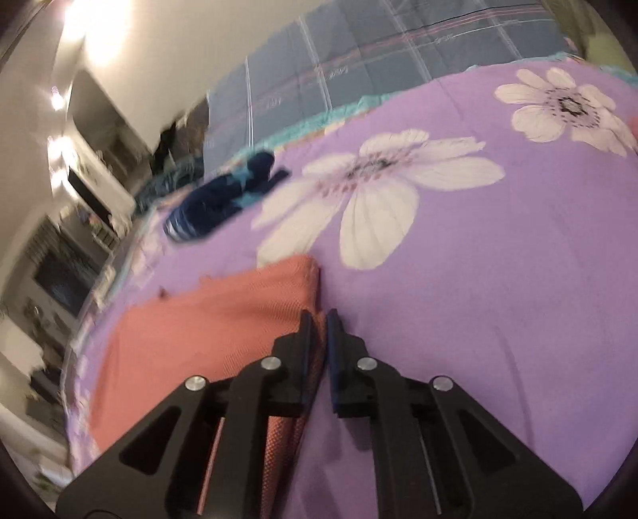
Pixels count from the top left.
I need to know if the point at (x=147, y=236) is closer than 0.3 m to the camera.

no

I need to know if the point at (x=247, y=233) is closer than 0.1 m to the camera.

no

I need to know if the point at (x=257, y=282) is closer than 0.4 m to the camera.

yes

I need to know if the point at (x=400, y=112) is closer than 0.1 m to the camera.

no

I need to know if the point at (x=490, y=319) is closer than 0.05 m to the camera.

no

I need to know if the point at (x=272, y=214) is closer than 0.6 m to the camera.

yes

